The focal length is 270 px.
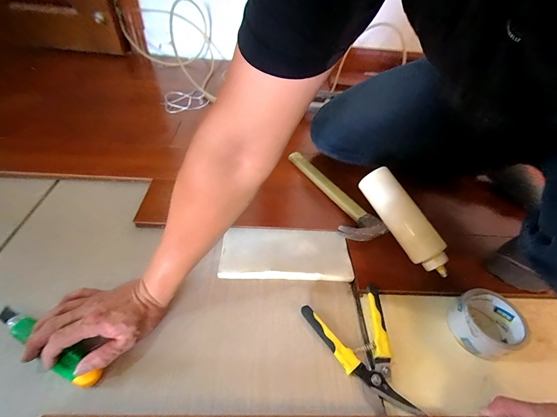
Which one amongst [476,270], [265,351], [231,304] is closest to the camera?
[265,351]

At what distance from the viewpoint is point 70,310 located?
0.358m

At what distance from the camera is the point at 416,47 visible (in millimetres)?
518

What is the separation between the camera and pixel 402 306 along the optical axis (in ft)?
1.506

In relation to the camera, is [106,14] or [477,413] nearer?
[477,413]

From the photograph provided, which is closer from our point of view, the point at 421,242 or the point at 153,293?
the point at 153,293

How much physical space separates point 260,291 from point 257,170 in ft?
0.755

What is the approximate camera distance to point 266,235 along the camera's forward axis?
1.711 ft

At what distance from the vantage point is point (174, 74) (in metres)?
1.019

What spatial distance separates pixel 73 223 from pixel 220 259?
27.7 cm

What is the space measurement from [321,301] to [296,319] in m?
0.055

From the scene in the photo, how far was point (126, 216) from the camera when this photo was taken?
1.821 feet

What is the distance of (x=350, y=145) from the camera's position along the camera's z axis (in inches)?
23.60

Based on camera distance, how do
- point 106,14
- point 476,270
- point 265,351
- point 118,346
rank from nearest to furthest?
point 118,346
point 265,351
point 476,270
point 106,14

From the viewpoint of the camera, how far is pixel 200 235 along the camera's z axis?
348 millimetres

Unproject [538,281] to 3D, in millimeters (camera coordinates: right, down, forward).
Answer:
(457, 129, 478)

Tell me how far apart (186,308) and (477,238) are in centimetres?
57.7

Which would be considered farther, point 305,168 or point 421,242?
point 305,168

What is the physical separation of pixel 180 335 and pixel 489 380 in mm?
452

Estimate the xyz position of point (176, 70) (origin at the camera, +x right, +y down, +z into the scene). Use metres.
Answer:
(-0.389, -0.529, 1.043)

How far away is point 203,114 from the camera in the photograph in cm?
84.5

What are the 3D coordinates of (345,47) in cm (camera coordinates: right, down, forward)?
(6.2, -14.9, 25.2)
